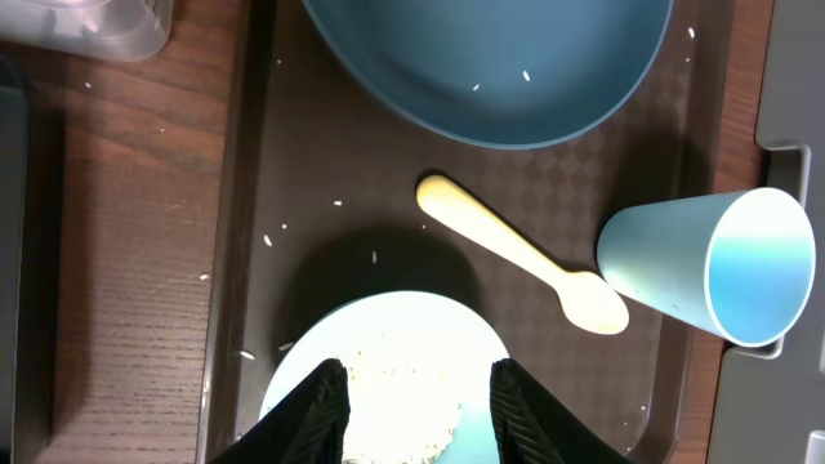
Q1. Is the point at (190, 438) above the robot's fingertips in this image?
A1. Nope.

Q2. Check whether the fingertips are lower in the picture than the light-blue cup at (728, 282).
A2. Yep.

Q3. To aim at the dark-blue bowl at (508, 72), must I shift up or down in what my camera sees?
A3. Move the hand up.

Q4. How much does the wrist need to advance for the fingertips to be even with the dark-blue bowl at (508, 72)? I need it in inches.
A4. About 7.3 in, forward only.

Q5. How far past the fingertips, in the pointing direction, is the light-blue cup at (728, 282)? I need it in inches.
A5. Approximately 5.0 in.

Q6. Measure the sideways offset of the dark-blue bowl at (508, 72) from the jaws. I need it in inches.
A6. 2.1 in right.

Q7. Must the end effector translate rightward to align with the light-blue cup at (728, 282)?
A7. Yep.

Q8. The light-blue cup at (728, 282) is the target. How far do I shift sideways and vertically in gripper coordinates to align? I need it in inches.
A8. Shift 7.0 in right and 2.2 in down.

